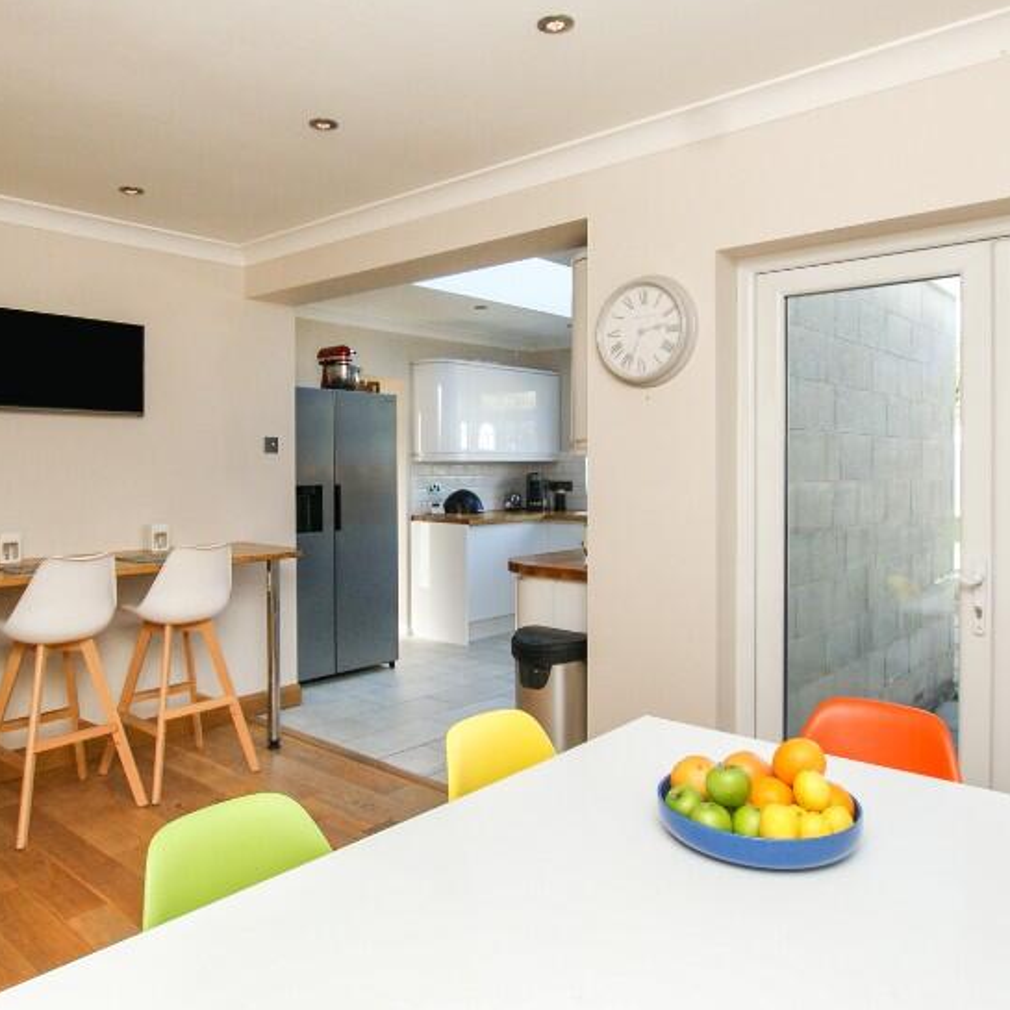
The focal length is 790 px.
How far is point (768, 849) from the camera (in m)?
1.275
